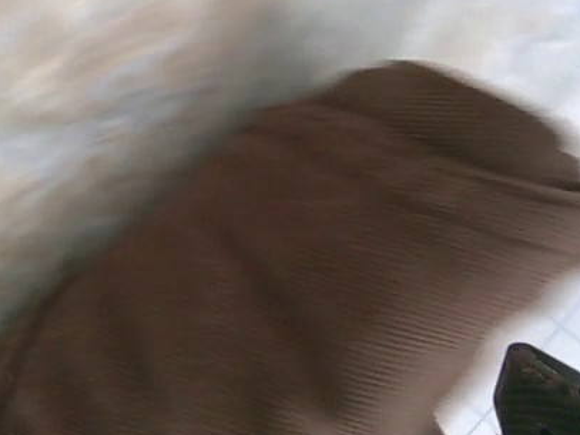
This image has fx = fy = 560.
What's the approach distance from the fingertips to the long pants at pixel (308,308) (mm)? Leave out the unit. 22
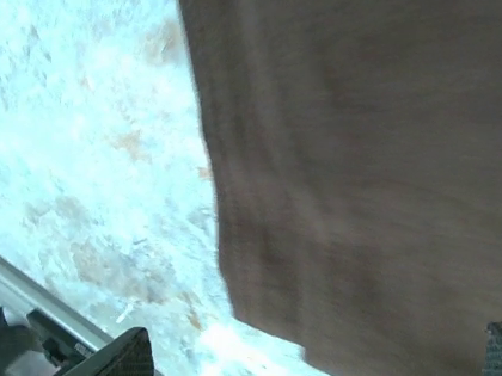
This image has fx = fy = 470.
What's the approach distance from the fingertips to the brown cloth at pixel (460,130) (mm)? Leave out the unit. 62
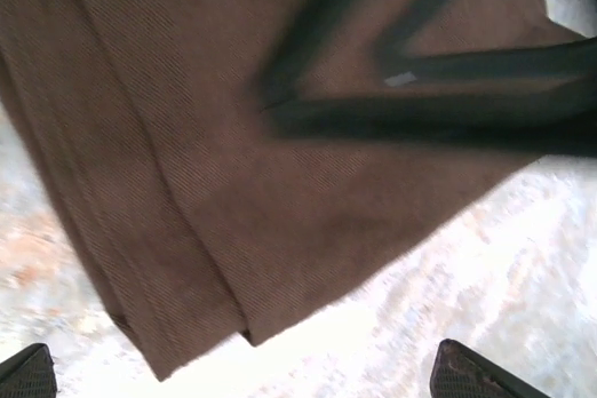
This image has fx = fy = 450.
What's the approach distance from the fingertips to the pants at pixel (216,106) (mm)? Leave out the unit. 113
